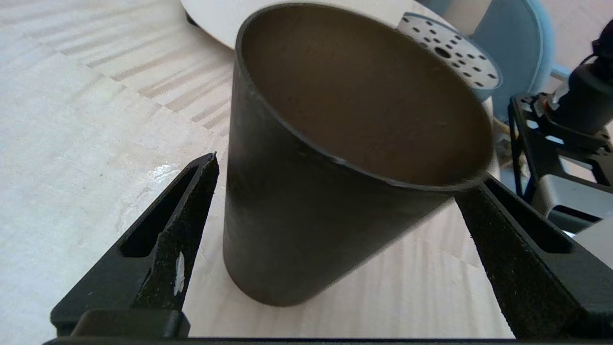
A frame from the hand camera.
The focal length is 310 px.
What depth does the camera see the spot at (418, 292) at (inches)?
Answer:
I'd say 7.6 inches.
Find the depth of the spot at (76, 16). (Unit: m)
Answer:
About 0.265 meters.
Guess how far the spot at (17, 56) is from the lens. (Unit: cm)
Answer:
It's 21.9 centimeters away.
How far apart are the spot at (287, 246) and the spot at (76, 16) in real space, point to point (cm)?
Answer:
Approximately 29.4 centimeters.
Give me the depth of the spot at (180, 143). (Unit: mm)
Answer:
Maybe 212 millimeters.
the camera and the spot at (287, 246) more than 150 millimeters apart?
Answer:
No.
